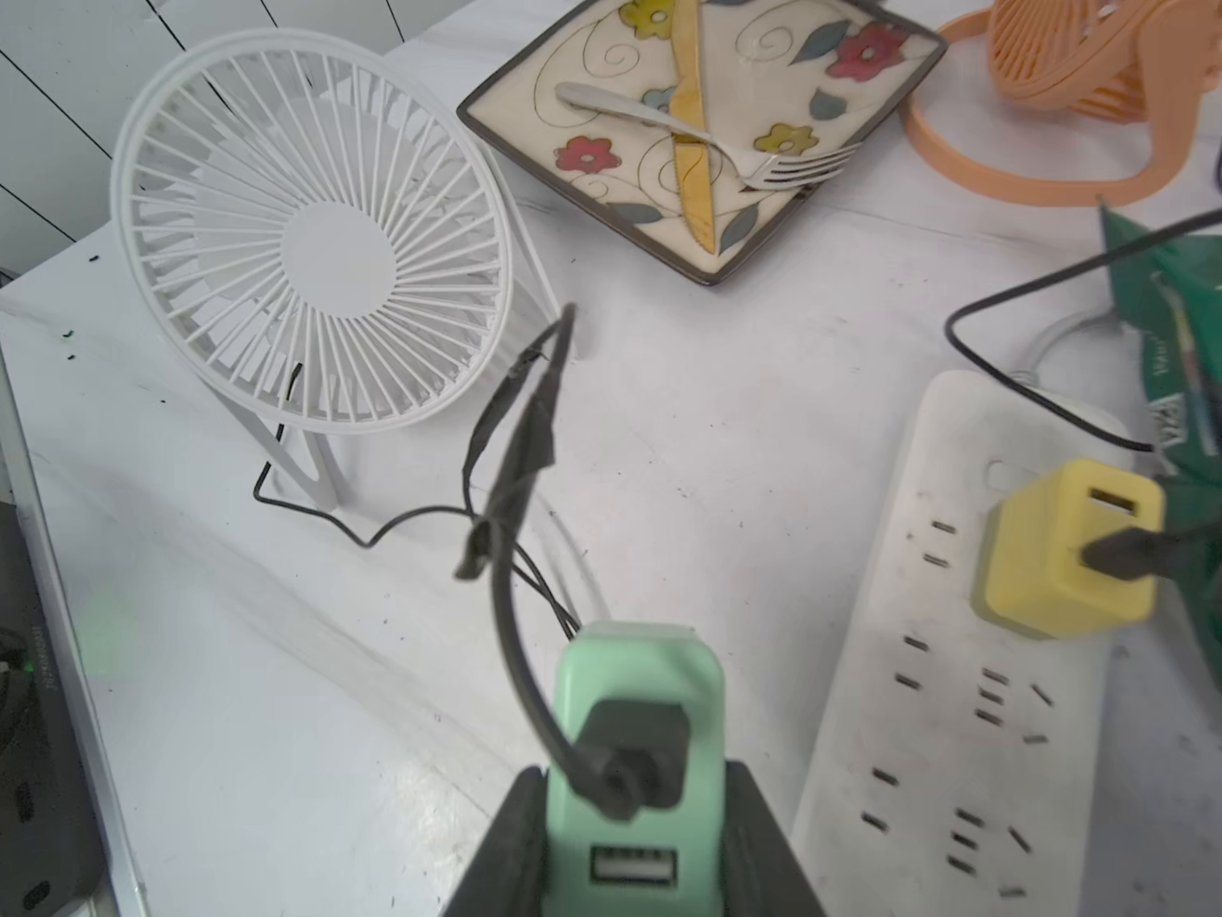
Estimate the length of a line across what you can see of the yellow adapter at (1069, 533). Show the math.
Actual size ≈ 5.2 cm
Opposite edges: (1060, 638), (1077, 458)
Size in pixels = √((1077 − 1060)² + (638 − 458)²) = 181 px
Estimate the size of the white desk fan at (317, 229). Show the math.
Actual size ≈ 11.9 cm
Opposite edges: (178, 349), (452, 113)
Size in pixels = √((452 − 178)² + (349 − 113)²) = 362 px
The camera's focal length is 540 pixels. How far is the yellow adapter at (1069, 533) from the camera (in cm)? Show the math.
Distance from the camera = focal length × actual size ÷ size in pixels = 540 × 5.2 ÷ 181 = 15.5 cm
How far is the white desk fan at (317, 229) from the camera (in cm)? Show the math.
Distance from the camera = focal length × actual size ÷ size in pixels = 540 × 11.9 ÷ 362 = 17.8 cm
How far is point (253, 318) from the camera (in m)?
0.20
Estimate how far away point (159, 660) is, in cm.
24.1
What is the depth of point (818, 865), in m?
0.17
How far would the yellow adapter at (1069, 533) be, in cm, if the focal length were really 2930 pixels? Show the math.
Distance from the camera = focal length × actual size ÷ size in pixels = 2930 × 5.2 ÷ 181 = 84.2 cm
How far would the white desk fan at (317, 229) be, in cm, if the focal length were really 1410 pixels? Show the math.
Distance from the camera = focal length × actual size ÷ size in pixels = 1410 × 11.9 ÷ 362 = 46.4 cm
